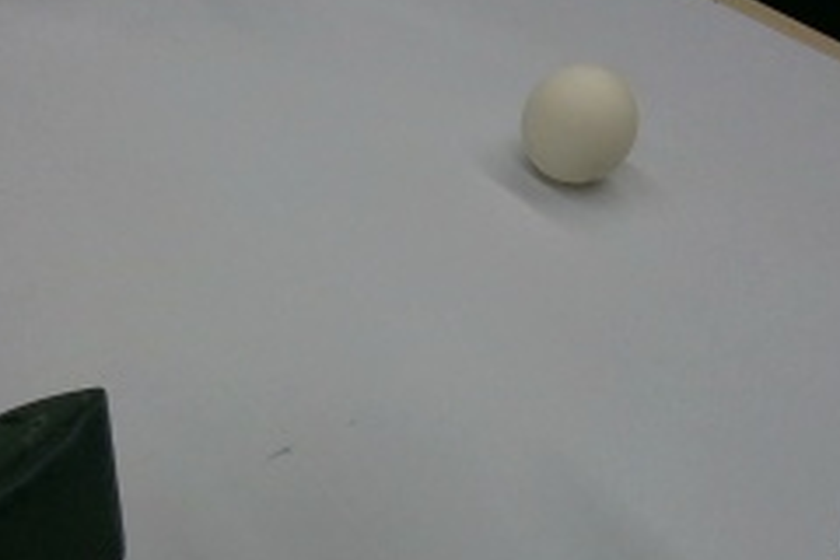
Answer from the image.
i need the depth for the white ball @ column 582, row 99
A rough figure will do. ~25 centimetres.
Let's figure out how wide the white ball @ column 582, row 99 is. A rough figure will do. ~4 centimetres.
